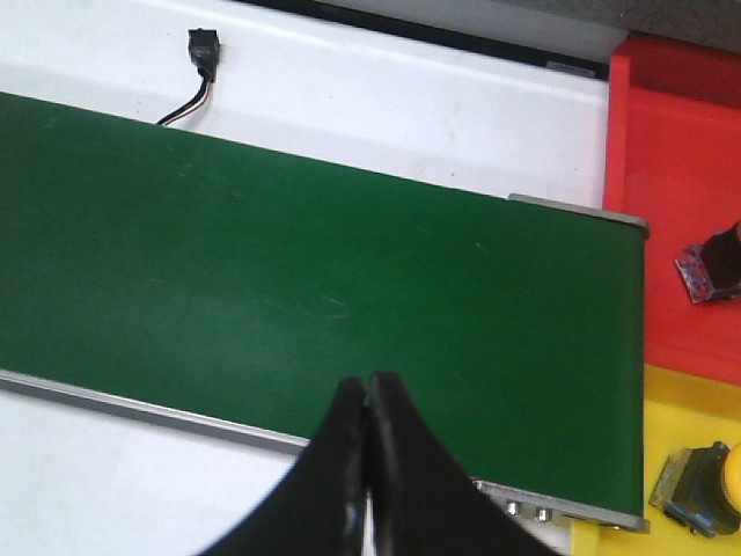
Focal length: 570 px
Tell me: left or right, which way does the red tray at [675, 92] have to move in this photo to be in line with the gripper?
left

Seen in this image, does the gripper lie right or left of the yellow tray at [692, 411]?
left

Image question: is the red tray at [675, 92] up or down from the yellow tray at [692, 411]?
up

